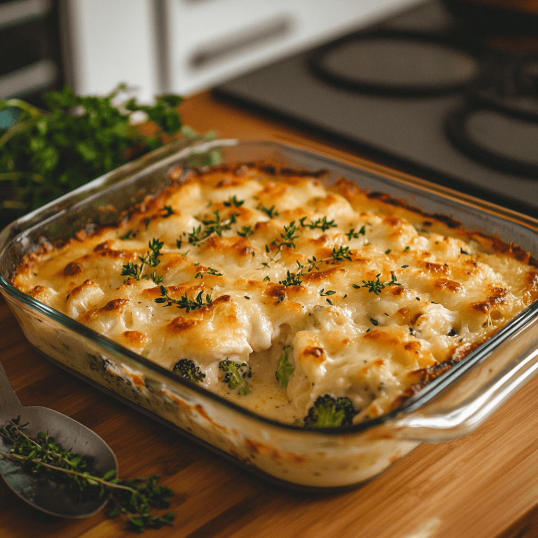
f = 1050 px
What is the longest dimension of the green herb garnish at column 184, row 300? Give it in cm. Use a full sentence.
Along its longest axis, the green herb garnish at column 184, row 300 measures 3.4 cm.
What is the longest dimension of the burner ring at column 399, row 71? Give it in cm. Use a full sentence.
Along its longest axis, the burner ring at column 399, row 71 measures 16.6 cm.
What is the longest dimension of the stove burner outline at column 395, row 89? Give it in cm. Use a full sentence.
Along its longest axis, the stove burner outline at column 395, row 89 measures 16.5 cm.
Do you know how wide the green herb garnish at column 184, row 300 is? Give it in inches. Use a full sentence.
The physical width of the green herb garnish at column 184, row 300 comes out to 0.4 in.
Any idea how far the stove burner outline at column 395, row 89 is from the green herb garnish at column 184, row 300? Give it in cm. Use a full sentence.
The direct distance between the stove burner outline at column 395, row 89 and the green herb garnish at column 184, row 300 works out to 39.5 cm.
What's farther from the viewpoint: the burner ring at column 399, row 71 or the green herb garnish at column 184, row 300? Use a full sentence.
Of the burner ring at column 399, row 71 and the green herb garnish at column 184, row 300, the more distant from the viewpoint is the burner ring.
